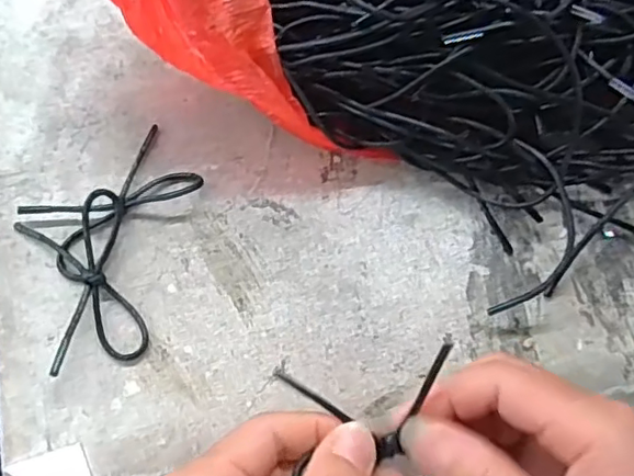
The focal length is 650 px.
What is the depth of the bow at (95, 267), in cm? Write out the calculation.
Opposite edges: (147, 135), (145, 351)
Real size ≈ 9.3 cm
Size in pixels = √((147 - 145)² + (351 - 135)²) = 216 px
Depth = focal length · real size / size in pixels = 650 · 9.3 / 216 = 28.0 cm
